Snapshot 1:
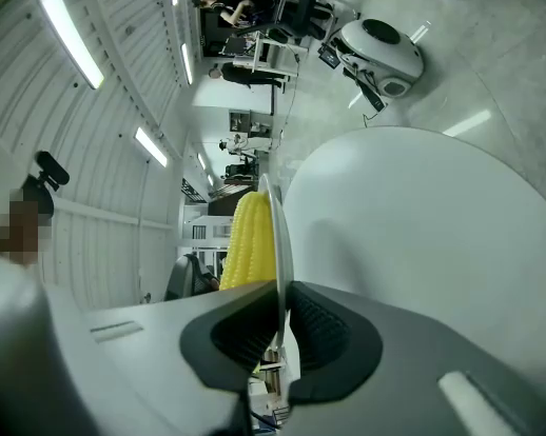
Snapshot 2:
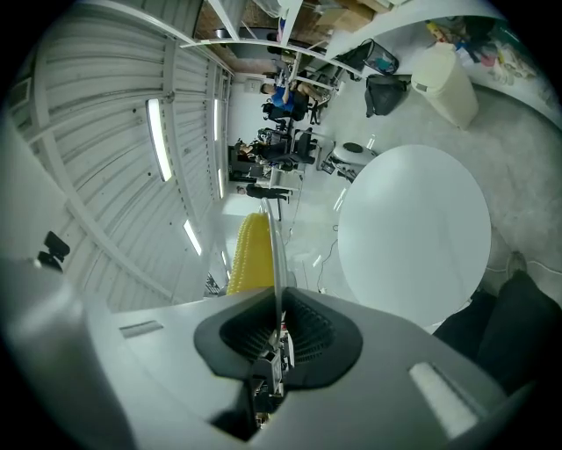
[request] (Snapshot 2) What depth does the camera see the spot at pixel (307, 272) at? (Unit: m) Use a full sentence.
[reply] The estimated depth of the spot at pixel (307, 272) from the camera is 2.27 m.
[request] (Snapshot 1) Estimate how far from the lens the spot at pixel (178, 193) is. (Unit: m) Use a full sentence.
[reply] The spot at pixel (178, 193) has a depth from the camera of 4.03 m.
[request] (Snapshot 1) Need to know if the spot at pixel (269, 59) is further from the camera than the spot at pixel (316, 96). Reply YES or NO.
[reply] YES.
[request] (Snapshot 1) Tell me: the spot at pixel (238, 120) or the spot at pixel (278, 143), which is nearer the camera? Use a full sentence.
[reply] Depth-wise, of the spot at pixel (238, 120) and the spot at pixel (278, 143), the nearer is the spot at pixel (278, 143).
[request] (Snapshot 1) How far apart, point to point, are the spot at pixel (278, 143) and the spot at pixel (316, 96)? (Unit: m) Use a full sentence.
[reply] The real-world distance between the spot at pixel (278, 143) and the spot at pixel (316, 96) is approximately 1.75 m.
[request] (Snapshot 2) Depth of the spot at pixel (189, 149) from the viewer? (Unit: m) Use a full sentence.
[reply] The depth of the spot at pixel (189, 149) is 2.56 m.
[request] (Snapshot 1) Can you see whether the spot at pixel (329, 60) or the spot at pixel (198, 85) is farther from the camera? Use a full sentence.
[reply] Between the spot at pixel (329, 60) and the spot at pixel (198, 85), the greater distance from the camera belongs to the spot at pixel (198, 85).
